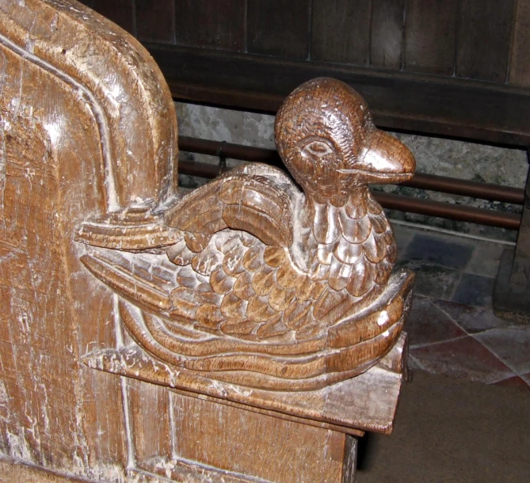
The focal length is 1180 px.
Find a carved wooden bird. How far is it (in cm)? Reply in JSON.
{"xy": [270, 252], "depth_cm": 90.7}
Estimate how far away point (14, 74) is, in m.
0.914
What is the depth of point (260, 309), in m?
0.913
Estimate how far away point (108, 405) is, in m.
1.011
